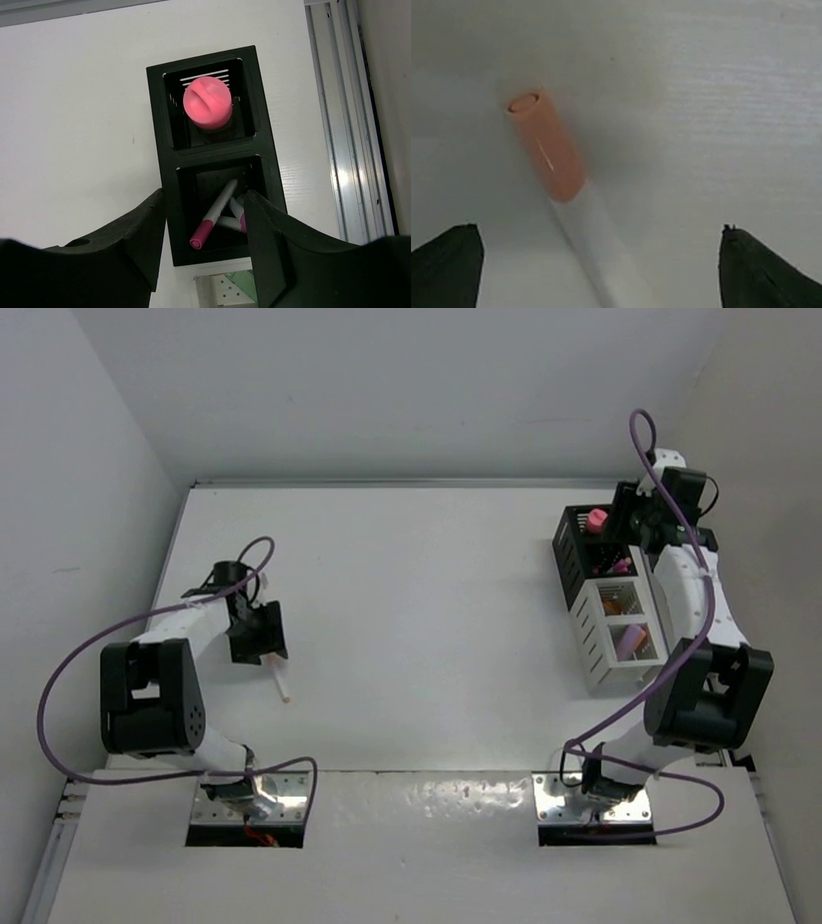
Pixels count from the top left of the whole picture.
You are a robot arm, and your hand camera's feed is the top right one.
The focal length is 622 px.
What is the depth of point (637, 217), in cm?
19.2
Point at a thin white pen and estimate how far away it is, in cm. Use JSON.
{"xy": [593, 237], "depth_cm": 19.2}
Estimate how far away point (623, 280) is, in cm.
20.4
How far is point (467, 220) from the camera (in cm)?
18.3
